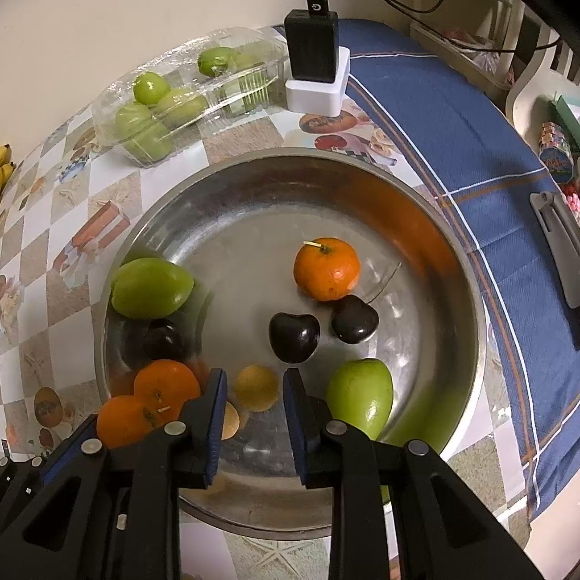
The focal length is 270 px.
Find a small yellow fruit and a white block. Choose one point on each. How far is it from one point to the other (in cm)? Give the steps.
Small yellow fruit: at (256, 387), depth ≈ 12.2 cm
White block: at (314, 98), depth ≈ 18.0 cm
Offset across the image ≈ 22.1 cm
Depth offset = 18.0 - 12.2 = 5.8 cm
Distance = √(offset across the image² + depth offset²) = √(22.1² + 5.8²) = 22.8 cm
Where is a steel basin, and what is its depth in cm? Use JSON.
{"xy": [463, 286], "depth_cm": 11.8}
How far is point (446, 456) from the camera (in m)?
0.10
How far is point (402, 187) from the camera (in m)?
0.13
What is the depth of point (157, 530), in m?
0.04
